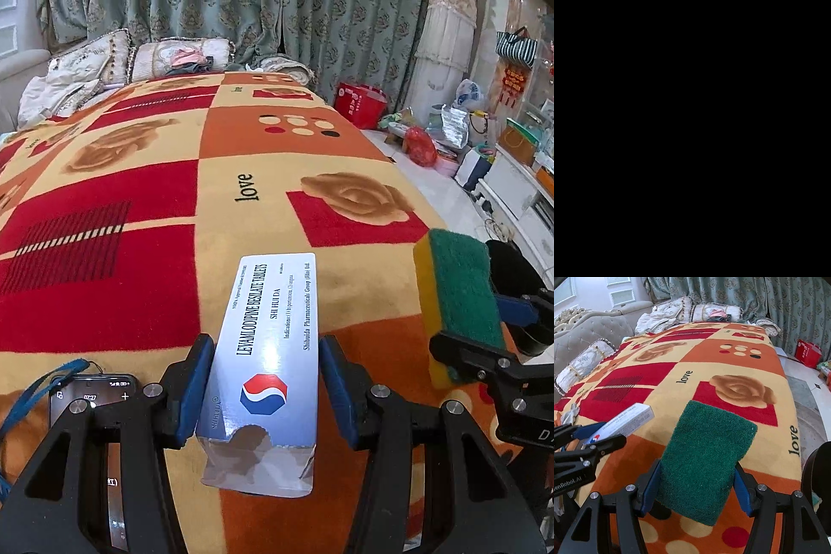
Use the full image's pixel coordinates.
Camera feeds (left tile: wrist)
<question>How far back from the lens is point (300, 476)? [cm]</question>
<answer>about 7.8cm</answer>
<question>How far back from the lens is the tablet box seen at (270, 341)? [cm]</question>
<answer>about 11.2cm</answer>
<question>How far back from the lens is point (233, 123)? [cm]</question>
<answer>about 40.5cm</answer>
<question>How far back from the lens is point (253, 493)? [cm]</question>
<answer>about 7.7cm</answer>
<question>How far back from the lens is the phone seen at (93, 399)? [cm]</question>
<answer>about 12.5cm</answer>
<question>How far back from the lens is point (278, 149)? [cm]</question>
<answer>about 34.9cm</answer>
